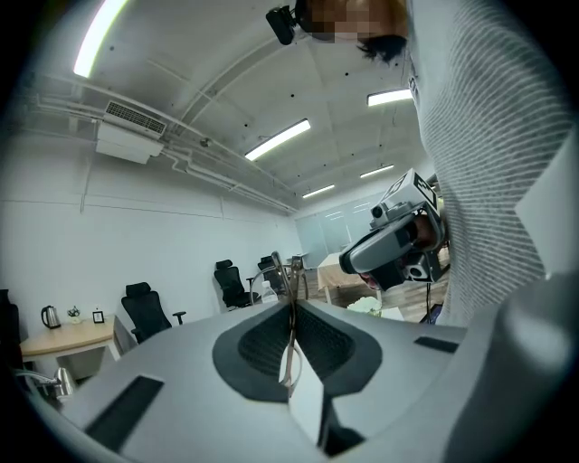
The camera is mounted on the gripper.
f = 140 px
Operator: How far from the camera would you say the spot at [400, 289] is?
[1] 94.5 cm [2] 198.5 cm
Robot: [2] 198.5 cm
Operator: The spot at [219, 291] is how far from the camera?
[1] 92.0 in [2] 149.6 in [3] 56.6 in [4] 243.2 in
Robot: [1] 92.0 in
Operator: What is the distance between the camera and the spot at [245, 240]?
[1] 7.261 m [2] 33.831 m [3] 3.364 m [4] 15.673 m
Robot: [3] 3.364 m
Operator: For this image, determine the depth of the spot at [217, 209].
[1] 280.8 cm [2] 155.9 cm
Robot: [1] 280.8 cm
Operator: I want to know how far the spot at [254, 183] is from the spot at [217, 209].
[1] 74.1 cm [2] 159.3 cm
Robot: [2] 159.3 cm
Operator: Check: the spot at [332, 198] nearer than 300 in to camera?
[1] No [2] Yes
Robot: [2] Yes
